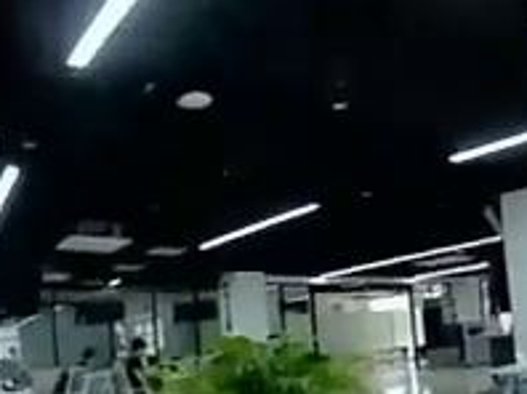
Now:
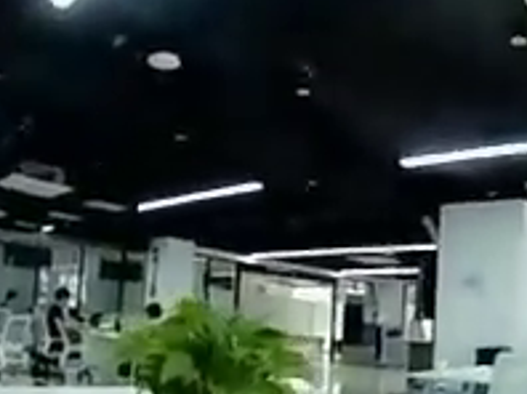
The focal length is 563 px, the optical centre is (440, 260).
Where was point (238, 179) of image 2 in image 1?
[293, 203]
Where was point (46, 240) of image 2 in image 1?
[116, 294]
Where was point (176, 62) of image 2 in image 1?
[208, 99]
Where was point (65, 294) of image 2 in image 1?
[141, 343]
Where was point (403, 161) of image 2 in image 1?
[452, 157]
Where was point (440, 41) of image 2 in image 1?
[463, 32]
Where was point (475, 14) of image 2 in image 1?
out of view
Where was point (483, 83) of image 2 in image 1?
[515, 67]
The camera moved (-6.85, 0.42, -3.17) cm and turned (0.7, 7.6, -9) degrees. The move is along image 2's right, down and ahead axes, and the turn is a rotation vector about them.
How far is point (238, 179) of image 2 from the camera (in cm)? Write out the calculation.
Match in image 1: (293, 203)
Lens distortion: too large to triangulate
Depth by eye: about 466.2 cm
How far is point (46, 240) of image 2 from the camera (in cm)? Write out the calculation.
Match in image 1: (116, 294)
Lens distortion: too large to triangulate
Depth by eye: about 470.4 cm
